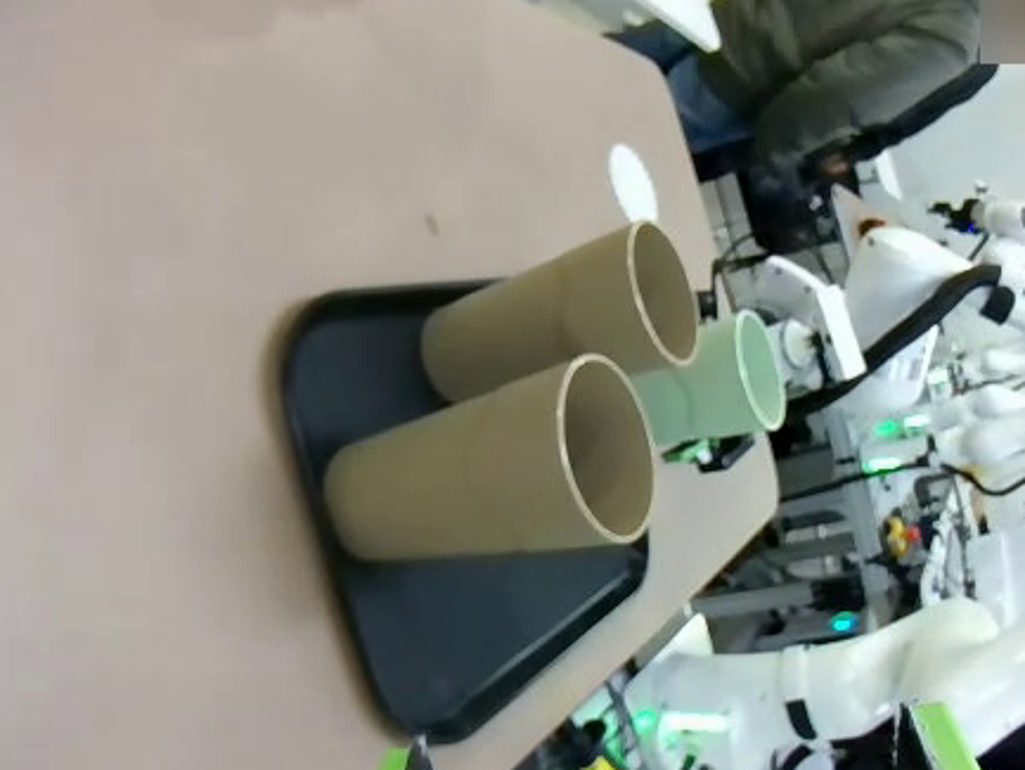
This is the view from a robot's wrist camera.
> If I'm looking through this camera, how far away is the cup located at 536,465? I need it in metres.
0.329 metres
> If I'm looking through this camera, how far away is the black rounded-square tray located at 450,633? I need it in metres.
0.464 metres
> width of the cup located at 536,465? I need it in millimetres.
66 millimetres
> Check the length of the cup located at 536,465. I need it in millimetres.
154 millimetres
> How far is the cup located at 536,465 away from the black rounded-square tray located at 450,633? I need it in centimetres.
17.9 centimetres
